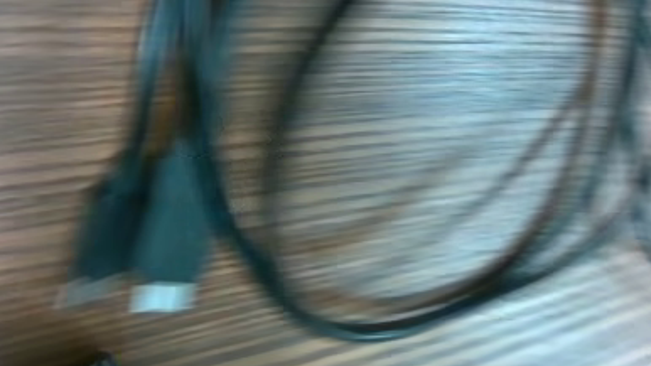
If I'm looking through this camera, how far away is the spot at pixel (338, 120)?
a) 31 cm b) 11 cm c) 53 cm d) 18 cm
b
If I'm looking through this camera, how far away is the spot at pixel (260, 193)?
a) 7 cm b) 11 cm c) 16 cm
b
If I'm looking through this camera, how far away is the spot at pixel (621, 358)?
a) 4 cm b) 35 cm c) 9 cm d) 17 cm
d
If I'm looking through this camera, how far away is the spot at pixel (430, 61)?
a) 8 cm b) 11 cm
b
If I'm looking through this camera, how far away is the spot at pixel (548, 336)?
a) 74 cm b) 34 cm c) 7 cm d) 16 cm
d
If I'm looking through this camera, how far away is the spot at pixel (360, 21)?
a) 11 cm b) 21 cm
a
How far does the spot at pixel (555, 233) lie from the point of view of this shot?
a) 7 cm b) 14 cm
b
